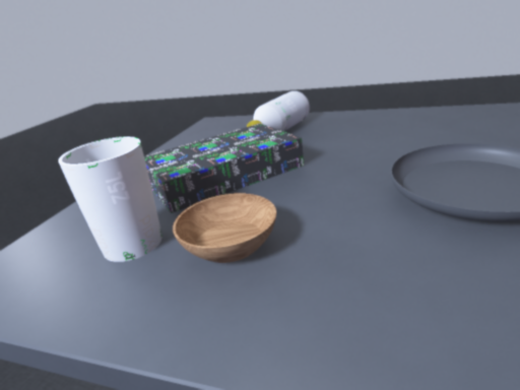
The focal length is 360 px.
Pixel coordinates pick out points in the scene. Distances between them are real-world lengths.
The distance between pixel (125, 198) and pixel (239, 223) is 12.6 cm.
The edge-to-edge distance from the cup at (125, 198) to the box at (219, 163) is 3.3 cm.
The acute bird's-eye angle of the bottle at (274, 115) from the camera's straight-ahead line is 38 degrees.
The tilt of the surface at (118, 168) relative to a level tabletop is 89 degrees.
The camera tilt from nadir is 63 degrees.
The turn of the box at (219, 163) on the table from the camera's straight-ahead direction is 64 degrees.
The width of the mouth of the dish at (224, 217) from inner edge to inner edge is 10.3 cm.
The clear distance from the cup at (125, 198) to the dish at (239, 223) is 2.8 cm.
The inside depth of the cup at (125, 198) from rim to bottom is 10.9 cm.
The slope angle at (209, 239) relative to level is 0 degrees.
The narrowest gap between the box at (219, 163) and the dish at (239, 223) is 6.2 cm.
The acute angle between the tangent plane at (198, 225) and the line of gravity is 37 degrees.
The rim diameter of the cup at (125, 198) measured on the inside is 7.4 cm.
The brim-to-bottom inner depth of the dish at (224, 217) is 2.8 cm.
